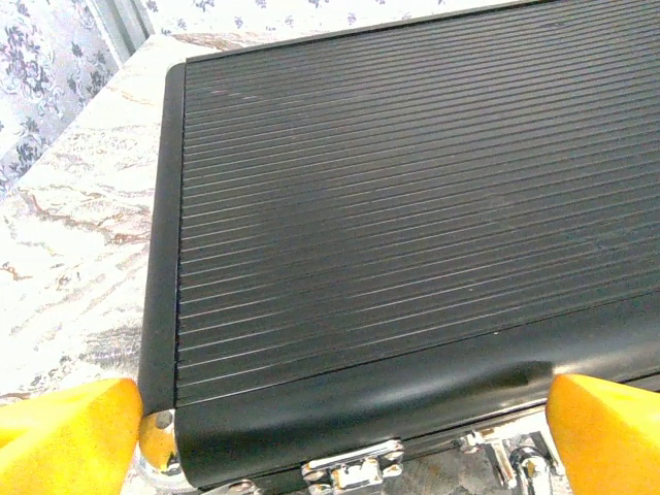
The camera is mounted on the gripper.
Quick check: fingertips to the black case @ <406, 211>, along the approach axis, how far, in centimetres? 5.4 cm
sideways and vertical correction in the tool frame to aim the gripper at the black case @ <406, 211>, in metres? 0.021 m right, 0.026 m up
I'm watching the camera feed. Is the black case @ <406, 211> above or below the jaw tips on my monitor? above
